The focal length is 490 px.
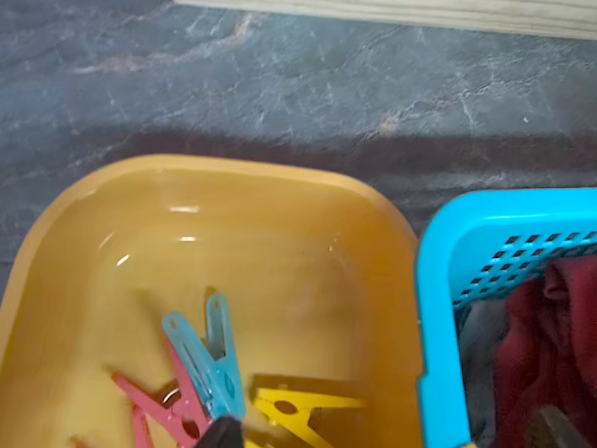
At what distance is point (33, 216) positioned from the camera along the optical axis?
0.911 ft

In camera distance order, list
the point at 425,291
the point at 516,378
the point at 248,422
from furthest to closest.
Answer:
the point at 248,422
the point at 516,378
the point at 425,291

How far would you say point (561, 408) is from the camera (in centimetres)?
19.2

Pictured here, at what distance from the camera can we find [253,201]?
0.801 ft

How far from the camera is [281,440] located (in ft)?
0.841

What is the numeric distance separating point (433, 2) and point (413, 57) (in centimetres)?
3.8

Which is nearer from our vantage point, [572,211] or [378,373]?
[572,211]

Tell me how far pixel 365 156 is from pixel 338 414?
0.138 m

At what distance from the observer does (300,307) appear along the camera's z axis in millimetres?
274

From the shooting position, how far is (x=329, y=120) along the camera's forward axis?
312 mm

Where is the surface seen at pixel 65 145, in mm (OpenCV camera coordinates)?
(-121, -42, 290)

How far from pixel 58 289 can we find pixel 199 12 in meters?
0.181

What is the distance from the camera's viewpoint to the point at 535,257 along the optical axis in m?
0.224

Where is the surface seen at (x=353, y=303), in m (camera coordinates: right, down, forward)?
(0.032, 0.040, 0.276)

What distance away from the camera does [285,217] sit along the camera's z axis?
25.7cm

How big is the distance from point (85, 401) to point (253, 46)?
203 millimetres

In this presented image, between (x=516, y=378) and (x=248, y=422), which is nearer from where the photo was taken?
(x=516, y=378)

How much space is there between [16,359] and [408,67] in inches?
10.28

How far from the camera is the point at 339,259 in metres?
0.279

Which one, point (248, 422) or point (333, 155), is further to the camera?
point (333, 155)

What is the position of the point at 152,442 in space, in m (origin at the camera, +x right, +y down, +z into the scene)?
(-0.062, 0.089, 0.251)

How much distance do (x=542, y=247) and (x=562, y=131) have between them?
6.30 inches

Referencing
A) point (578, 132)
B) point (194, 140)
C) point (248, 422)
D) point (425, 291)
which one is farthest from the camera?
point (578, 132)
